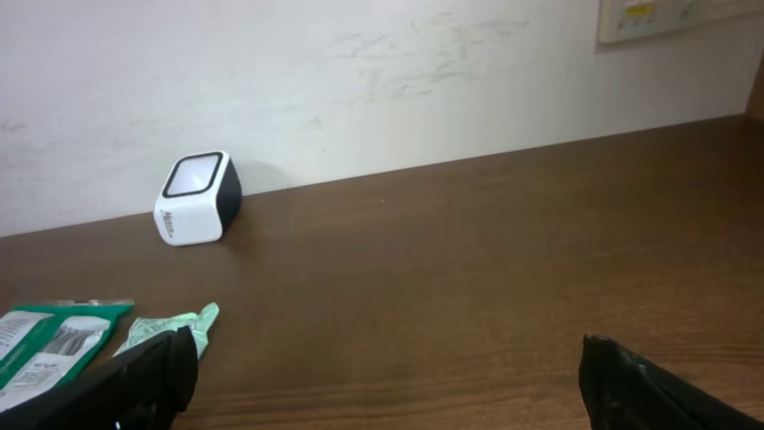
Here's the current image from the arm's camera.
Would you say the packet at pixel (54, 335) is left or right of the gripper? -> The packet at pixel (54, 335)? left.
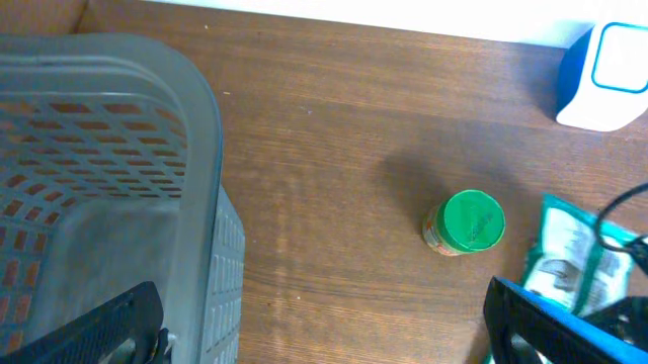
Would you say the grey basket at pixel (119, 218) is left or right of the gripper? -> The grey basket at pixel (119, 218)? left.
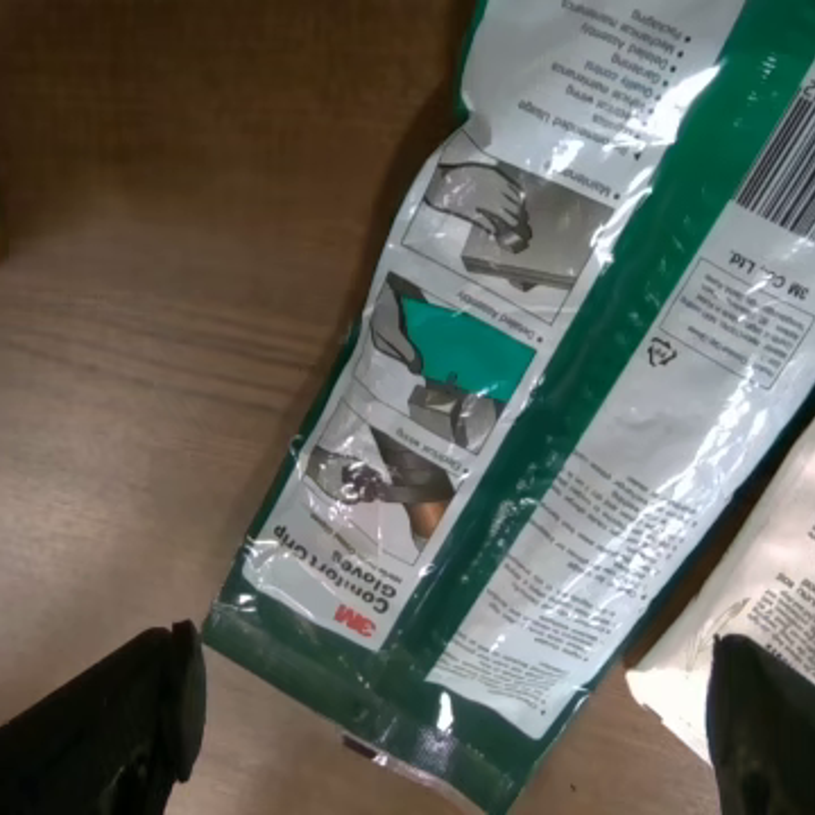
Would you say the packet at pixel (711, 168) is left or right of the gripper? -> The packet at pixel (711, 168)? right.
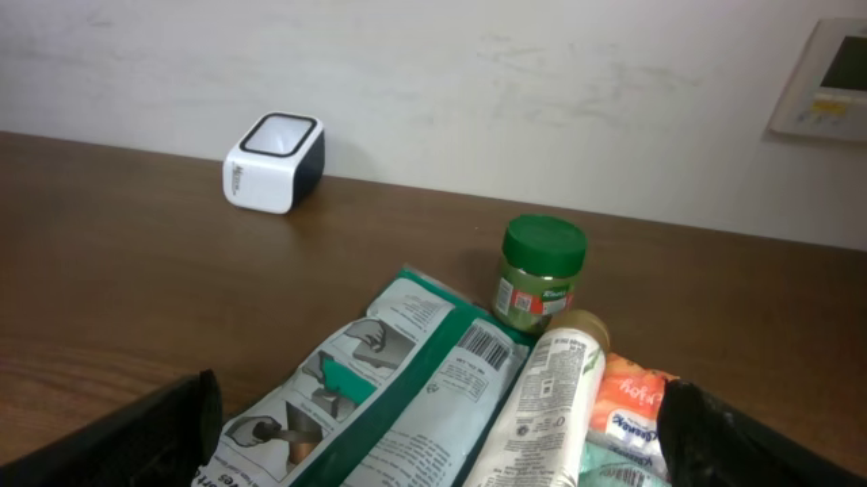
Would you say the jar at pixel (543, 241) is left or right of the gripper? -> The jar at pixel (543, 241)? right.
